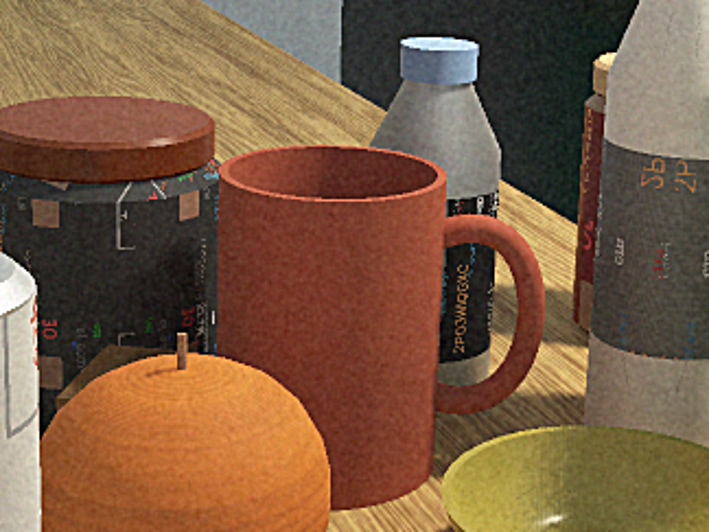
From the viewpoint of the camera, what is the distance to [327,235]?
500mm

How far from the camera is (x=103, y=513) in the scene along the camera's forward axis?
41.5 centimetres

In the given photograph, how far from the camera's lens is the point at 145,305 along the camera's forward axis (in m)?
0.569

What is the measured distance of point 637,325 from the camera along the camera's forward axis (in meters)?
0.557

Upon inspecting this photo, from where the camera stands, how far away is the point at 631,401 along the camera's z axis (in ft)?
1.858
